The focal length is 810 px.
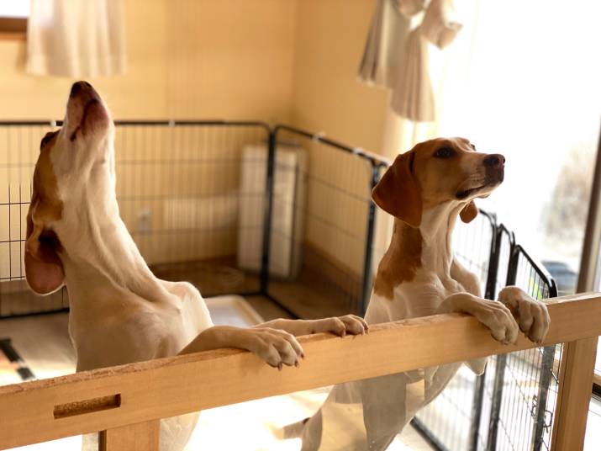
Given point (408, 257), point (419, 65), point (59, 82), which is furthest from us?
point (59, 82)

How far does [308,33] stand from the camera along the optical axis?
453 cm

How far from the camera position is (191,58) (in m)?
4.39

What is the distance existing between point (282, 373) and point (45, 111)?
10.6ft

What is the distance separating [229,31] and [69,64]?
98cm

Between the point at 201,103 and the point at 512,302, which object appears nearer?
the point at 512,302

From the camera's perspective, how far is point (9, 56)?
12.9 feet

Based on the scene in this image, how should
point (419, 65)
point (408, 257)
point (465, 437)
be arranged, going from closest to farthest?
point (408, 257) → point (465, 437) → point (419, 65)

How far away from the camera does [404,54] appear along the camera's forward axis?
11.0ft

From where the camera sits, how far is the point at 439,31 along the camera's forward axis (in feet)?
10.3

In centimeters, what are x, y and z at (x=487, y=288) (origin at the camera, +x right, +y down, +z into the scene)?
(57, 19, 247)

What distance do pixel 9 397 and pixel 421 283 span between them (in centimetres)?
93

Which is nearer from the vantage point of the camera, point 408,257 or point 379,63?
point 408,257

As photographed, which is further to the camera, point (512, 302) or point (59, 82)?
point (59, 82)

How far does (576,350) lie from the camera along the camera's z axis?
1.52 m

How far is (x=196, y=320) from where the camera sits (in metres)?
1.57

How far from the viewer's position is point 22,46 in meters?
3.95

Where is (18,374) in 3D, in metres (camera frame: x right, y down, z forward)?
(-1.07, 0.56, 3.08)

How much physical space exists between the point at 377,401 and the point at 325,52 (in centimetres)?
323

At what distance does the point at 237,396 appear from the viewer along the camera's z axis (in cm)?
117

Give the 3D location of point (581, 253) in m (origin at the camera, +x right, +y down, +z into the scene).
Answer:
(1.10, 0.11, 3.18)

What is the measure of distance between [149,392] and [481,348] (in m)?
0.60

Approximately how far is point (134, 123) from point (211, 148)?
0.89 meters
